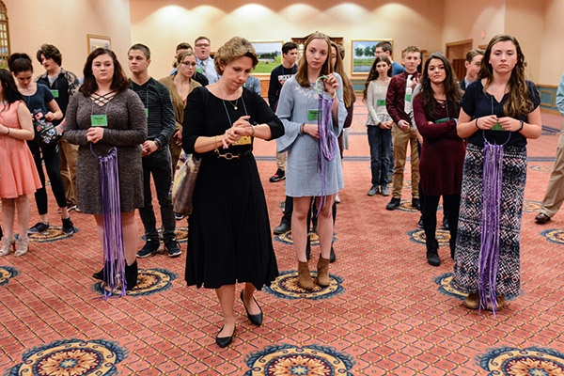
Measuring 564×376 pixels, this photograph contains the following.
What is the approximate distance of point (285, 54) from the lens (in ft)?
20.9

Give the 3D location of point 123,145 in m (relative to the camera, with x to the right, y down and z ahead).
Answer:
(-1.05, -0.28, 3.52)

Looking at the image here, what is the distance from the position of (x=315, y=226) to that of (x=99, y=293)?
2.11m

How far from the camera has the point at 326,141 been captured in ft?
11.5

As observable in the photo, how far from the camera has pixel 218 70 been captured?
292cm

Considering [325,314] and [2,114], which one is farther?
[2,114]

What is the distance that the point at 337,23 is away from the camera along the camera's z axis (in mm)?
22922

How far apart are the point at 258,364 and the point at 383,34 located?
22082 millimetres

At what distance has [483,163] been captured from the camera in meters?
3.21

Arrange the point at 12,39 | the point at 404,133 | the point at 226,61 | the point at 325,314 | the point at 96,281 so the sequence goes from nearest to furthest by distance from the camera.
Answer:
the point at 226,61, the point at 325,314, the point at 96,281, the point at 404,133, the point at 12,39

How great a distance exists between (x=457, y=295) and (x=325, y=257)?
0.93 meters

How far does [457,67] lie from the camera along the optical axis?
2092cm

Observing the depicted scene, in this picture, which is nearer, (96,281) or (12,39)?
(96,281)

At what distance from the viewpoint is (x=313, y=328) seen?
3.14 meters

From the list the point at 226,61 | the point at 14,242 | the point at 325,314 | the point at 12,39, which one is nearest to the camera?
the point at 226,61

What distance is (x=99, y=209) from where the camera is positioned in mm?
3539

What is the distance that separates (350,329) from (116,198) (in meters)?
1.74

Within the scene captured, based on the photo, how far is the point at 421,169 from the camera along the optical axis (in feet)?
13.6

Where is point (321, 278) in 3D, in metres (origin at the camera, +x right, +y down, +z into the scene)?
(0.28, 0.65, 3.77)

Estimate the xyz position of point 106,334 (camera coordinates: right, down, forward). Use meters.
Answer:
(-1.03, 0.85, 3.09)

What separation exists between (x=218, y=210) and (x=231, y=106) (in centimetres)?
56

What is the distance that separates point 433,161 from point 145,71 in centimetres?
237
